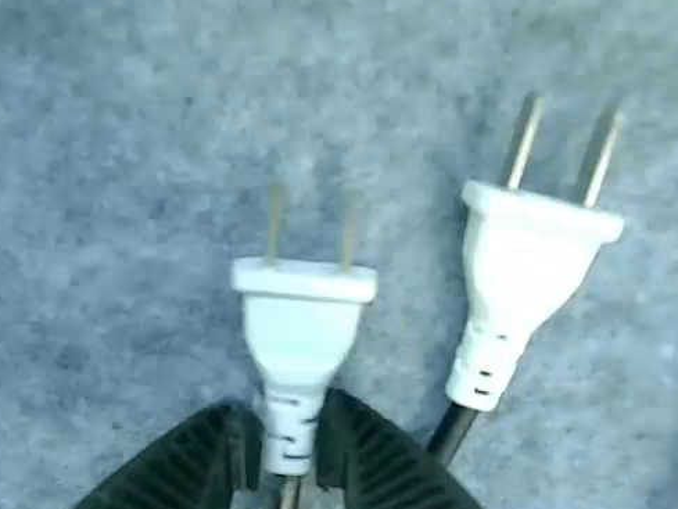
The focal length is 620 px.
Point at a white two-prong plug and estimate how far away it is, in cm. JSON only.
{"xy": [531, 244], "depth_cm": 11.5}
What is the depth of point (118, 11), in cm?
12.3
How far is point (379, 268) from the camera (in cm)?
13.0
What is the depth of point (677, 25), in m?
0.116
